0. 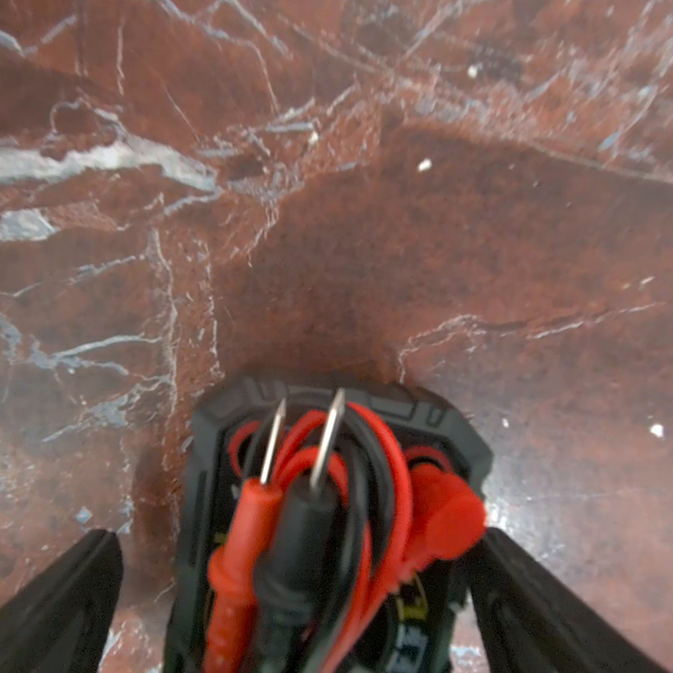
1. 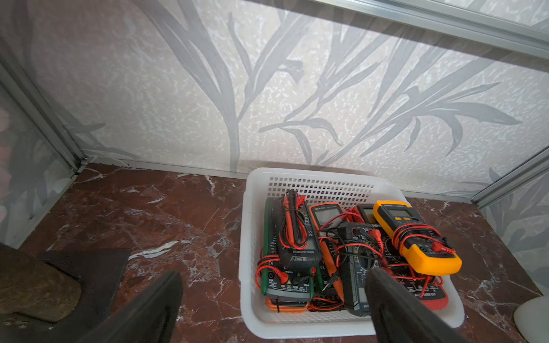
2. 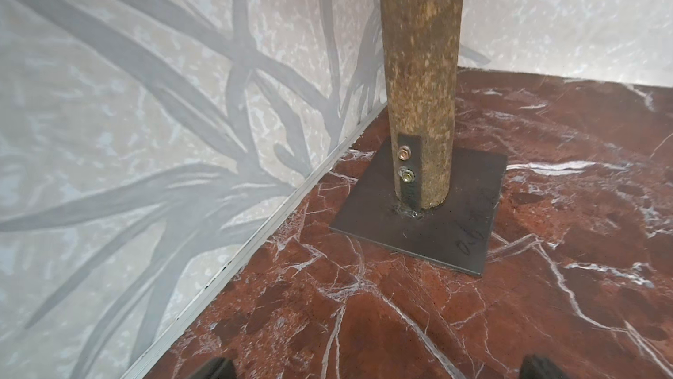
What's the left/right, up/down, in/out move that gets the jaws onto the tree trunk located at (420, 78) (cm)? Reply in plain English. Should be 2.9 centimeters right, 6.8 centimeters up and 14.6 centimeters forward.
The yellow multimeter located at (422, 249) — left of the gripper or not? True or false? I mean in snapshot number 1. false
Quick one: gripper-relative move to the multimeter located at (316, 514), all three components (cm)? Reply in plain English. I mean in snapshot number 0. 0.3 centimeters right, 4.2 centimeters up and 2.5 centimeters back.
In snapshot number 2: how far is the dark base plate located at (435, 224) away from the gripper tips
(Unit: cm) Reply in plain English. The dark base plate located at (435, 224) is 18.5 centimeters away.
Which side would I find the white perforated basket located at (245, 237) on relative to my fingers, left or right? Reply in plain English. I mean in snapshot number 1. Left, no doubt.
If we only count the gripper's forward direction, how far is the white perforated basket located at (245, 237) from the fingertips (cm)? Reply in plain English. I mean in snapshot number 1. Roughly 16.8 centimeters.
